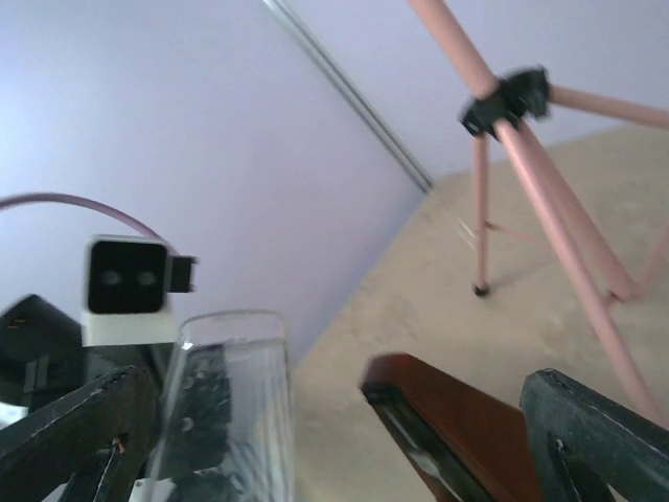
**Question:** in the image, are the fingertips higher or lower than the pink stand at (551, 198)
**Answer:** lower

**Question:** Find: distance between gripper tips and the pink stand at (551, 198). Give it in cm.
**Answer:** 23.8 cm

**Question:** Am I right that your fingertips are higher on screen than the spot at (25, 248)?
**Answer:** no

